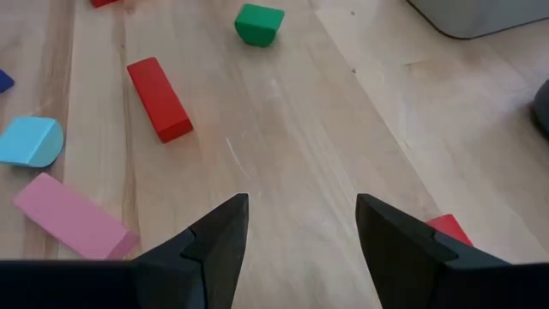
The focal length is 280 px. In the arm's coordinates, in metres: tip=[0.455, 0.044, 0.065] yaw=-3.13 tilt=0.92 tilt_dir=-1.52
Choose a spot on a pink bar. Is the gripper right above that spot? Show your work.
Pink bar: pixel (56, 207)
Where the gripper would land: (299, 246)
Gap right in the image: about -0.142 m
Gap up in the image: about 0.017 m
Image right, in the arm's axes = (cos(yaw), sin(yaw)) = (cos(-3.13), sin(-3.13)) = (-1.000, -0.012)
Image up, in the arm's axes = (-sin(yaw), cos(yaw)) = (0.012, -1.000)
Move = gap right * image right + gap up * image up = -0.142 * (-1.000, -0.012) + 0.017 * (0.012, -1.000) = (0.142, -0.015) m
New position = tip + move = (0.455, 0.044) + (0.142, -0.015) = (0.597, 0.029) m
Length of the move = sqrt(0.142^2 + (-0.015)^2) = 0.143 m
Lined up (within 0.02 m)? 0.143 >= 0.02, so no
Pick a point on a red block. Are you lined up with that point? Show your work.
Red block: pixel (170, 120)
Where the gripper would land: (299, 246)
Gap right in the image: about -0.088 m
Gap up in the image: about 0.081 m
Image right, in the arm's axes = (cos(yaw), sin(yaw)) = (cos(-3.13), sin(-3.13)) = (-1.000, -0.012)
Image up, in the arm's axes = (-sin(yaw), cos(yaw)) = (0.012, -1.000)
Move = gap right * image right + gap up * image up = -0.088 * (-1.000, -0.012) + 0.081 * (0.012, -1.000) = (0.089, -0.080) m
New position = tip + move = (0.455, 0.044) + (0.089, -0.080) = (0.544, -0.036) m
Length of the move = sqrt(0.089^2 + (-0.080)^2) = 0.120 m
Lined up (within 0.02 m)? 0.120 >= 0.02, so no
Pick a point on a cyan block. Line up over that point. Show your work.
Cyan block: pixel (31, 138)
Where the gripper would land: (299, 246)
Gap right in the image: about -0.174 m
Gap up in the image: about 0.063 m
Image right, in the arm's axes = (cos(yaw), sin(yaw)) = (cos(-3.13), sin(-3.13)) = (-1.000, -0.012)
Image up, in the arm's axes = (-sin(yaw), cos(yaw)) = (0.012, -1.000)
Move = gap right * image right + gap up * image up = -0.174 * (-1.000, -0.012) + 0.063 * (0.012, -1.000) = (0.175, -0.061) m
New position = tip + move = (0.455, 0.044) + (0.175, -0.061) = (0.630, -0.017) m
Length of the move = sqrt(0.175^2 + (-0.061)^2) = 0.185 m
Lined up before the move (within 0.02 m)? 0.185 >= 0.02, so no
